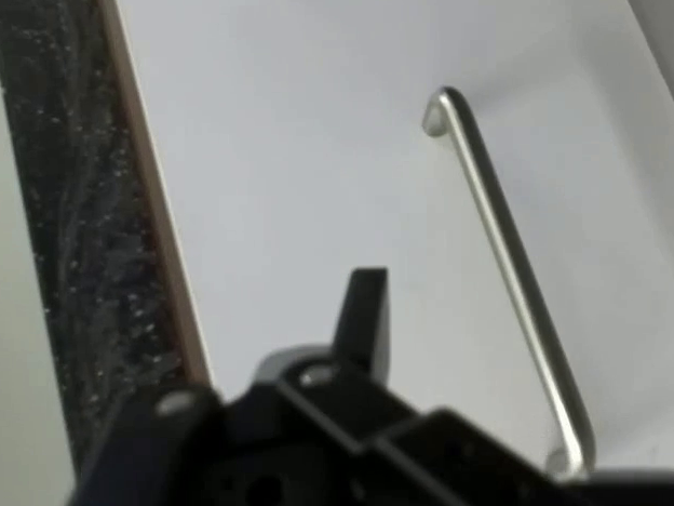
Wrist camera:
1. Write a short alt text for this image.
Black gripper near a white panel with a metal handle
2. Tell me the distance from the viewpoint to the spot at column 187, row 142. [mm] Digits only.
236
3. How far away from the viewer does the metal handle at column 509, row 252 sit (mm)? Digits only.
194
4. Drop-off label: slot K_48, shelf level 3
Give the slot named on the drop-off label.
K_48
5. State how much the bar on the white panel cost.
The photo can't tell its price.
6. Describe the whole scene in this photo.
A smooth white panel, like a drawer or cabinet front, fills most of the view and has a silvery bar handle on it. A dark speckled strip runs beside a brown edge on the left. Blurry black gripper parts stick up from the bottom.
7. Find the depth of the spot at column 292, row 249. [mm] Digits only.
229
